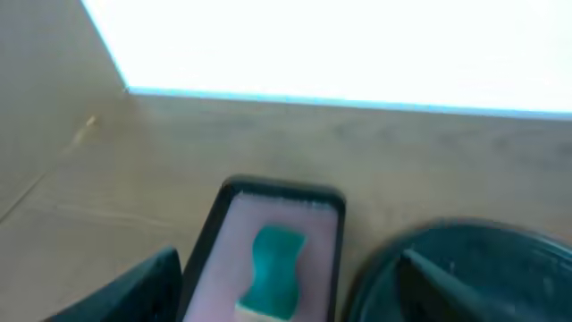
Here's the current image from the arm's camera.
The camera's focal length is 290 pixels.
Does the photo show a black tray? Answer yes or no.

Yes

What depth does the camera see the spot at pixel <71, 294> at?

About 38 cm

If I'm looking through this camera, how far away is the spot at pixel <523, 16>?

About 45 cm

